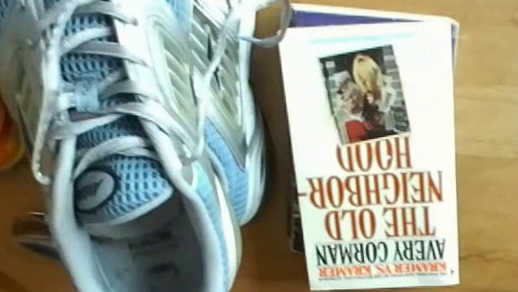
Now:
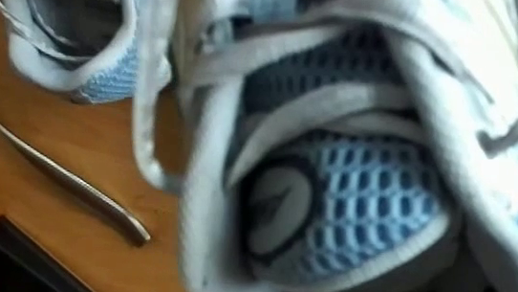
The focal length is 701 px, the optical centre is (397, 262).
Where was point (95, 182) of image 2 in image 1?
out of view
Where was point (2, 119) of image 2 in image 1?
hidden
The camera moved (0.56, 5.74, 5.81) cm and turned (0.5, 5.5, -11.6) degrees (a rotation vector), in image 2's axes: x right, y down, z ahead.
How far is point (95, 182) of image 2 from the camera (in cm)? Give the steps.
Same point in image 1: out of view, so can't triangulate
Depth ≈ 48.6 cm
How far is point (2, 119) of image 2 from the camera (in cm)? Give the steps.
Same point in image 1: hidden, so can't triangulate
Depth ≈ 46.7 cm
